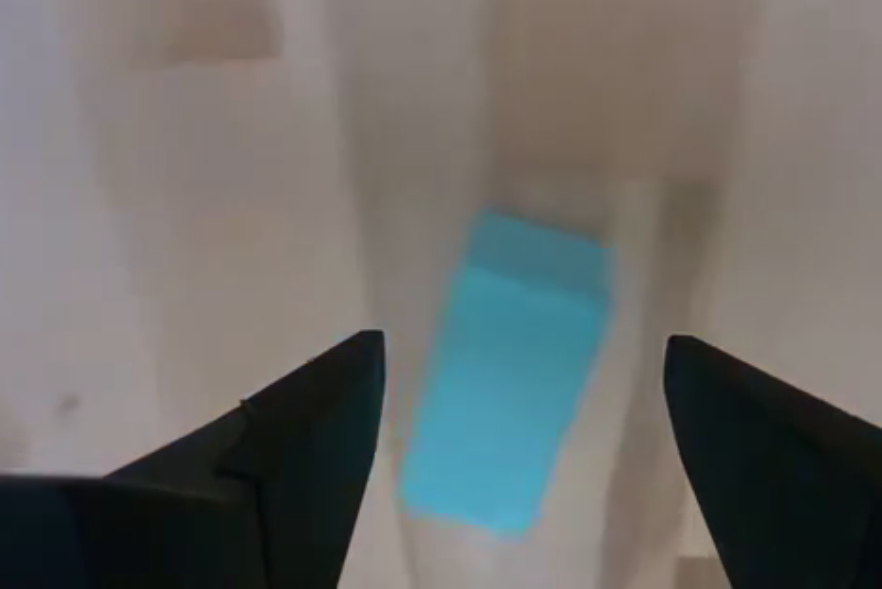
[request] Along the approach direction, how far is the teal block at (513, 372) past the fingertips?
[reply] 1.3cm
